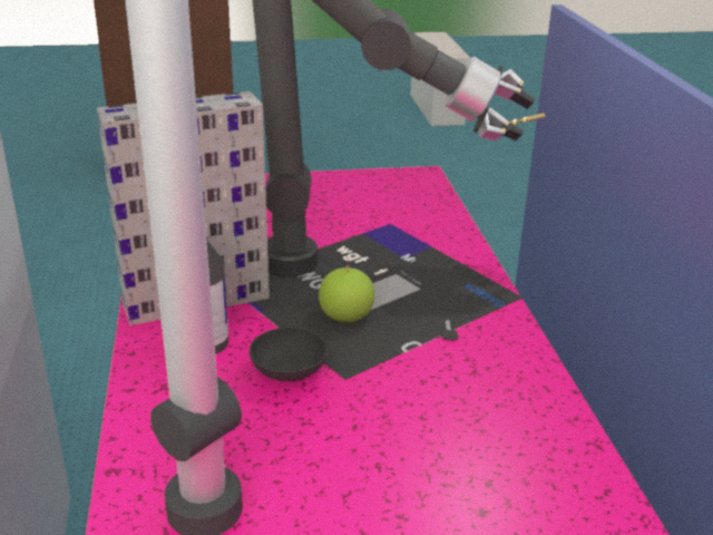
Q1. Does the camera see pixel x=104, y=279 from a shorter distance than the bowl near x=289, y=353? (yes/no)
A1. no

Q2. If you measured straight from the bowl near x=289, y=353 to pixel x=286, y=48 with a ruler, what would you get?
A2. about 413 millimetres

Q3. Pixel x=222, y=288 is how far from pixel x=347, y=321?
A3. about 188 millimetres

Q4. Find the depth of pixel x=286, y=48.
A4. about 1164 millimetres

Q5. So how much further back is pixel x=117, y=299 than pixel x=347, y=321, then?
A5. about 1574 millimetres

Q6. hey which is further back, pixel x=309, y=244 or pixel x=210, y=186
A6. pixel x=309, y=244

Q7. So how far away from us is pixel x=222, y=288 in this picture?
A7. about 1104 millimetres

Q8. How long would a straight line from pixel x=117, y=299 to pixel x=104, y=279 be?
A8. about 146 millimetres

